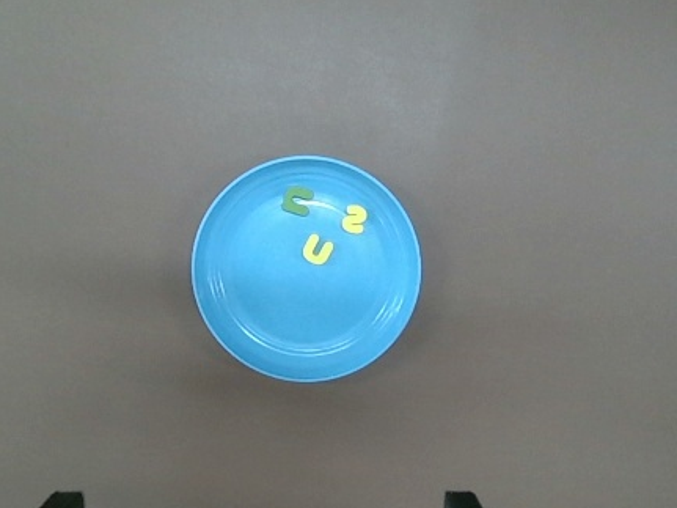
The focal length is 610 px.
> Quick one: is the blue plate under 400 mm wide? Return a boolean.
true
